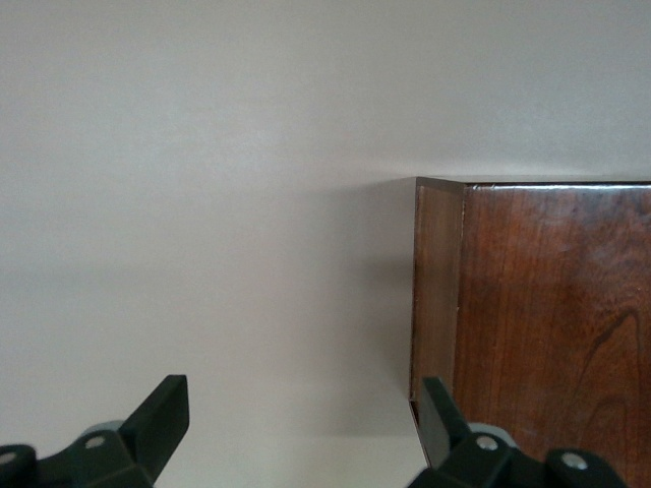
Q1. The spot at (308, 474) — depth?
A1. About 64.8 cm from the camera.

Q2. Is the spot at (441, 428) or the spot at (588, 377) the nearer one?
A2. It's the spot at (441, 428).

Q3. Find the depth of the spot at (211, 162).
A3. Close to 55.3 cm.

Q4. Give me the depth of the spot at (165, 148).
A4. Roughly 55.1 cm.

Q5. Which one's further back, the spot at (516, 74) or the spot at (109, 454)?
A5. The spot at (516, 74), it's more distant.

